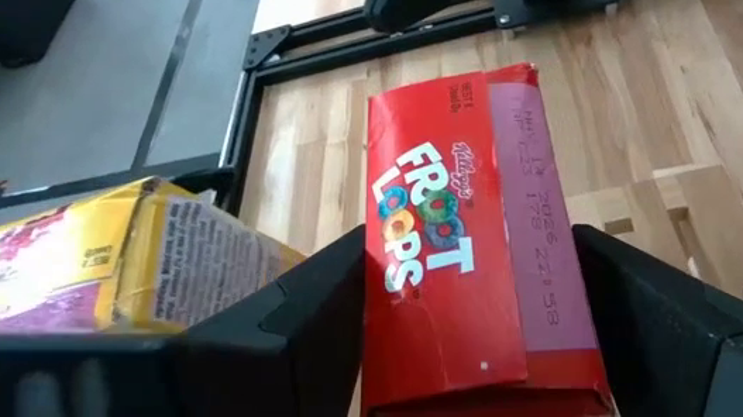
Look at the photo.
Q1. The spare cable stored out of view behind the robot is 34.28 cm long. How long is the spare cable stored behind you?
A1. 34.28 cm

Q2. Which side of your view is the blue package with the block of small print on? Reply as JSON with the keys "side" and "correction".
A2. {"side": "left", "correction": "The package is mostly yellow, not blue."}

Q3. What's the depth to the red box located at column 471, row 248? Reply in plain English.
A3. Depth: 8.3 centimeters.

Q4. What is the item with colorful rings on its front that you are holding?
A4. It is a small box of Kellogg's Froot Loops cereal.

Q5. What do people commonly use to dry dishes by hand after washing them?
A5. A dish towel

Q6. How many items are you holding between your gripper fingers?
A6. You are holding one item.

